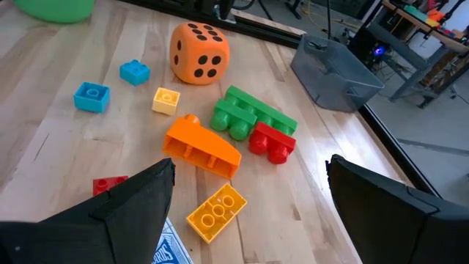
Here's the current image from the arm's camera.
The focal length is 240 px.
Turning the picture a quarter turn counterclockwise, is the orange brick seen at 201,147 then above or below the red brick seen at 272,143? Below
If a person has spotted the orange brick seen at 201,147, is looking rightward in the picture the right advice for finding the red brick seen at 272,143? Yes
